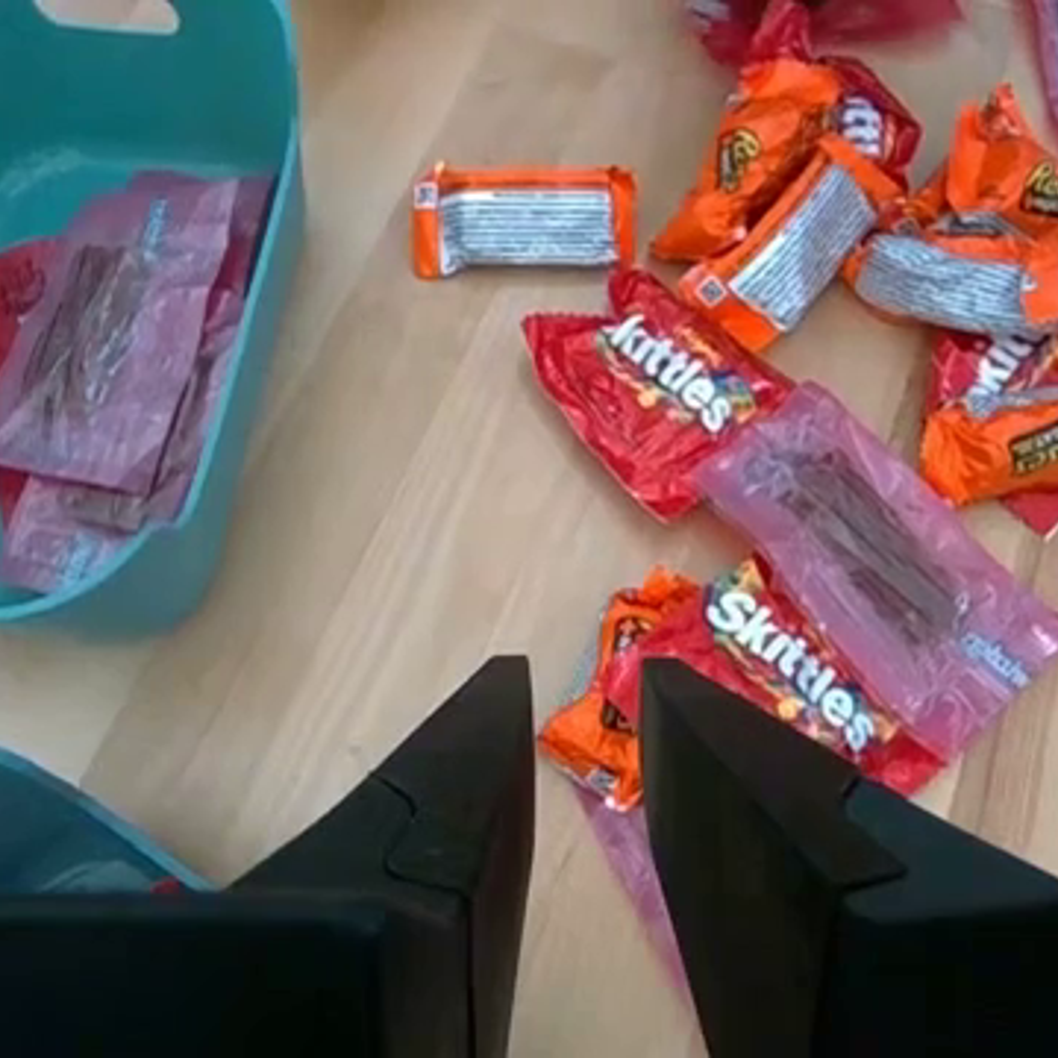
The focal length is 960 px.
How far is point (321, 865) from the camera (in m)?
0.060
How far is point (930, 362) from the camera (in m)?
0.313
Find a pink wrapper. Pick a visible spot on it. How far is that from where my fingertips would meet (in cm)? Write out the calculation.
Where the fingertips would meet: at (599, 703), depth ≈ 11.0 cm
Pink wrapper: at (944, 630), depth ≈ 28.1 cm
Ahead = object depth - fingertip depth = 28.1 - 11.0 = 17.1 cm
Right of the fingertips ≈ 11.8 cm
Down from the fingertips ≈ 0.9 cm
Distance = √(ahead² + right² + down²) = √(17.1² + 11.8² + 0.9²) = 20.8 cm
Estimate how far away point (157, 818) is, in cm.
27.5
